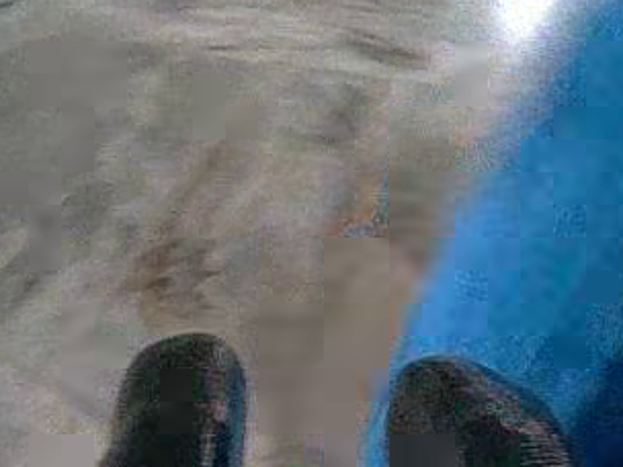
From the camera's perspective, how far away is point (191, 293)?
43.88 inches

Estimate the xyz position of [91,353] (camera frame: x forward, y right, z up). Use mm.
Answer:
(1029, -276, -150)

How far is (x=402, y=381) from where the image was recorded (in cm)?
9.9

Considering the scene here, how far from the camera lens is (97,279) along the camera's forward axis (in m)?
1.131

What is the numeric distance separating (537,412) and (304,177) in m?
1.243

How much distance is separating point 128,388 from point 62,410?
36.84 inches

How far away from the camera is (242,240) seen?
119.9 centimetres

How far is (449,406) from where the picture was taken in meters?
0.083

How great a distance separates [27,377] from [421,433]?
991 mm

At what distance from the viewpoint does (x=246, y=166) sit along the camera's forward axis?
4.367ft

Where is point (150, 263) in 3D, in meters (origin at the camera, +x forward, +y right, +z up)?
(1.158, -0.223, -0.042)

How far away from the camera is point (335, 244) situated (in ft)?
3.949

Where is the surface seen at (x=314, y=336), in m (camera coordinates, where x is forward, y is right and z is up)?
(1.065, 0.004, -0.132)

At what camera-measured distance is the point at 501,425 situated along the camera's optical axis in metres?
0.076

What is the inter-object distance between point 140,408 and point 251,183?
1.225 metres

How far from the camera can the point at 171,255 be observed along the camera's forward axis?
1.171m
